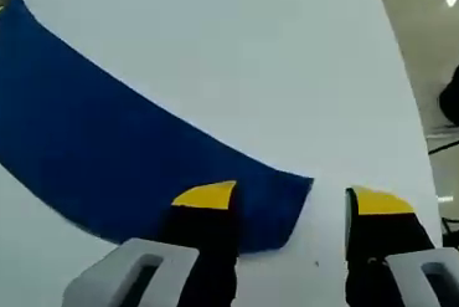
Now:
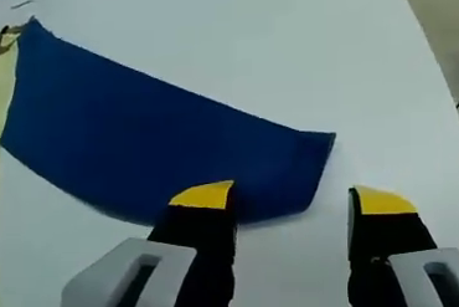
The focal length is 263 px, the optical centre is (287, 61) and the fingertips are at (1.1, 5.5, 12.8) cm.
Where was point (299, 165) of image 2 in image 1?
[278, 204]
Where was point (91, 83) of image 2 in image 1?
[69, 82]
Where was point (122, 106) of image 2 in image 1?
[99, 114]
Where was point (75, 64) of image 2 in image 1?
[54, 56]
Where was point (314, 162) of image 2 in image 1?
[292, 199]
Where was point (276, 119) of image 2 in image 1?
[255, 156]
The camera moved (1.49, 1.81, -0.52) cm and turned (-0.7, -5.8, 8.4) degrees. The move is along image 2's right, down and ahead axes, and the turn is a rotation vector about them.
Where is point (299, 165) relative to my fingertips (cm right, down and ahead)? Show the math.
Match in image 1: (278, 204)
Lens distortion: too large to triangulate
Depth by eye: about 13.7 cm
Right of the camera: about 0.6 cm
Down from the camera: about 5.7 cm
Offset = (right, down, depth) - fingertips = (0.6, 5.7, 13.7) - (1.1, 5.5, 12.8) = (-0.5, 0.2, 0.9) cm
Would the fingertips close on that exact spot? maybe
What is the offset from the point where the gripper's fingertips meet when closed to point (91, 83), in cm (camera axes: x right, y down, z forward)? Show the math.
Match in image 1: (69, 82)
Lens distortion: too large to triangulate
Depth by eye: about 17.2 cm
Right of the camera: about -16.2 cm
Down from the camera: about 1.8 cm
Offset = (right, down, depth) - fingertips = (-16.2, 1.8, 17.2) - (1.1, 5.5, 12.8) = (-17.3, -3.7, 4.4) cm
Would the fingertips close on that exact spot? no
